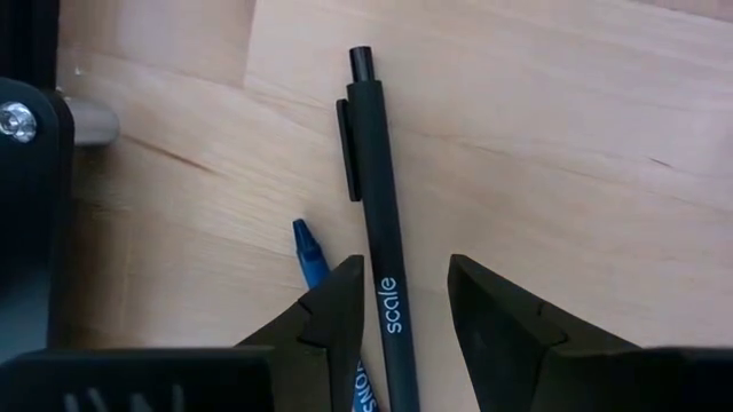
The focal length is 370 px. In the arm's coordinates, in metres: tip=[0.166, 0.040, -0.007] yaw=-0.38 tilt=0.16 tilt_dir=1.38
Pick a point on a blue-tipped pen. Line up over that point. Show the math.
Blue-tipped pen: pixel (306, 243)
Spot straight below the gripper: (403, 270)
Gap right in the picture ≈ -0.030 m
Gap up in the picture ≈ 0.006 m
Picture right, in the arm's axes = (cos(yaw), sin(yaw)) = (cos(-0.38), sin(-0.38)) = (0.929, -0.371)
Picture up, in the arm's axes = (-sin(yaw), cos(yaw)) = (0.371, 0.929)
Move = gap right × picture right + gap up × picture up = -0.030 × (0.929, -0.371) + 0.006 × (0.371, 0.929) = (-0.026, 0.017) m
Target = tip + move = (0.166, 0.040) + (-0.026, 0.017) = (0.140, 0.057) m
Distance to move = √((-0.026)² + 0.017²) = 0.031 m
Lined up before moving (within 0.02 m)? 0.031 ≥ 0.02, so no
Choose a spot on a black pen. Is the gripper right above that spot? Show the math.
Black pen: pixel (378, 218)
Spot straight below the gripper: (403, 270)
Gap right in the picture ≈ -0.008 m
Gap up in the picture ≈ 0.016 m
Picture right, in the arm's axes = (cos(yaw), sin(yaw)) = (cos(-0.38), sin(-0.38)) = (0.929, -0.371)
Picture up, in the arm's axes = (-sin(yaw), cos(yaw)) = (0.371, 0.929)
Move = gap right × picture right + gap up × picture up = -0.008 × (0.929, -0.371) + 0.016 × (0.371, 0.929) = (-0.001, 0.018) m
Target = tip + move = (0.166, 0.040) + (-0.001, 0.018) = (0.165, 0.058) m
Distance to move = √((-0.001)² + 0.018²) = 0.018 m
Lined up (within 0.02 m)? 0.018 < 0.02, so yes
